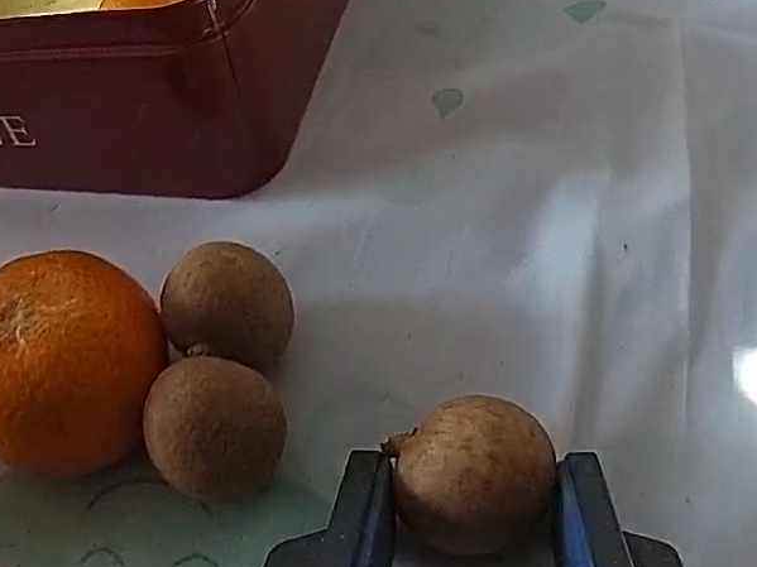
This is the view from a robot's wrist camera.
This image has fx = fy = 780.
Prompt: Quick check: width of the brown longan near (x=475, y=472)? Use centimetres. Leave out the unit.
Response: 2.4

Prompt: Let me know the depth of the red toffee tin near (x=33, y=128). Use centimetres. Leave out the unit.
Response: 15.3

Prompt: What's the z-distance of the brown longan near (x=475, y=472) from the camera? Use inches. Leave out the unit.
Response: 4.2

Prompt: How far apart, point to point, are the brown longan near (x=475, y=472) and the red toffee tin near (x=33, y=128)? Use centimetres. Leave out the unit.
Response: 12.5

